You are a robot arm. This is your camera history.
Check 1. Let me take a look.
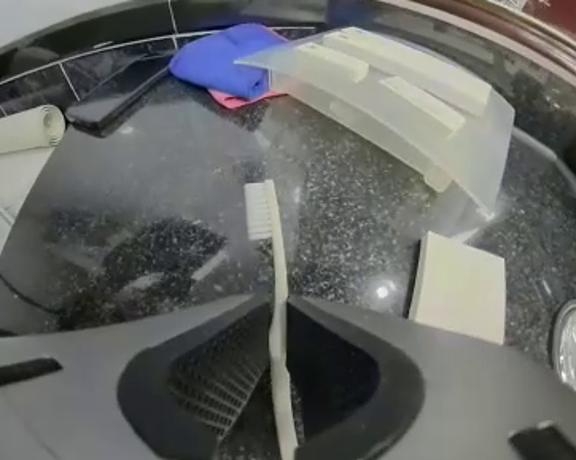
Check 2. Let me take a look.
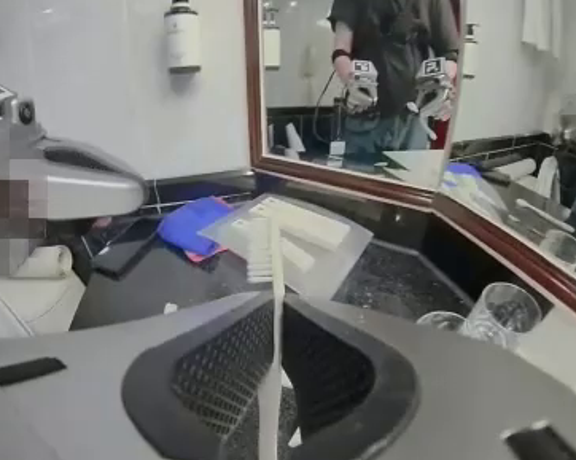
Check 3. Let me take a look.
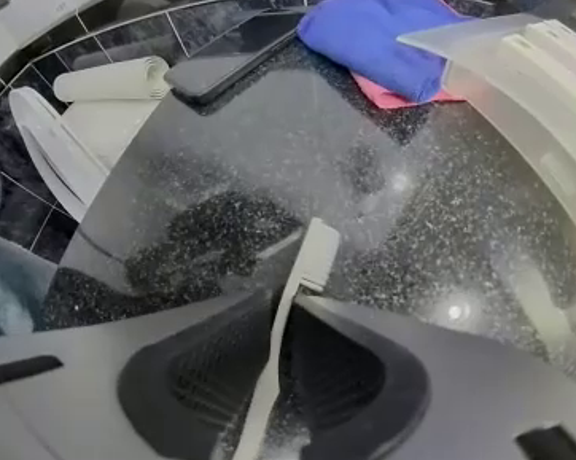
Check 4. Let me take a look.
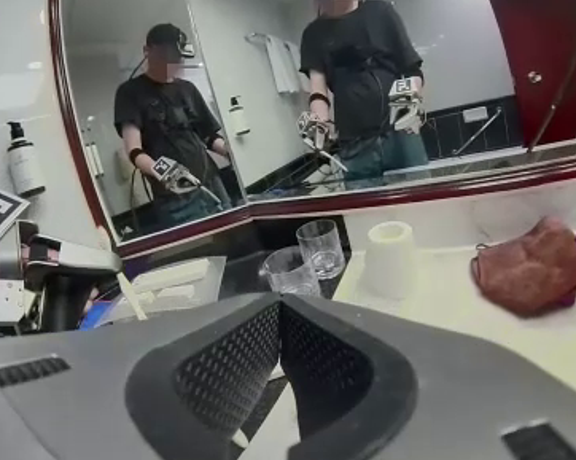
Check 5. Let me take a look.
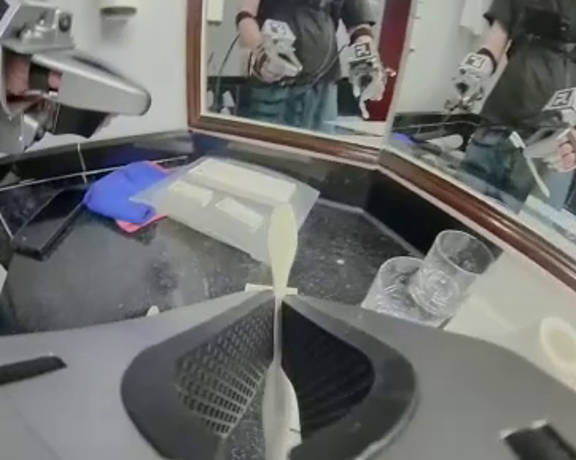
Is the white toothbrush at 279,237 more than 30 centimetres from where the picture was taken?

no

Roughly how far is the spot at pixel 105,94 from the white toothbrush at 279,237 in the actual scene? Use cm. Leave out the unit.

17.5

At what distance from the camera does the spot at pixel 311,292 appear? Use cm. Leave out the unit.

31.5

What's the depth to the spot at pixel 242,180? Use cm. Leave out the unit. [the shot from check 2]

55.4

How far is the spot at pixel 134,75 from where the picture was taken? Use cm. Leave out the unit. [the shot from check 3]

32.4

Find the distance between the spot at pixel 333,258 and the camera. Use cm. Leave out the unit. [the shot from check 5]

36.4

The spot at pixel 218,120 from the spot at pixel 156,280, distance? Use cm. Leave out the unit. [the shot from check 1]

15.8

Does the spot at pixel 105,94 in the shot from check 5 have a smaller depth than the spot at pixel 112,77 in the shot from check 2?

yes

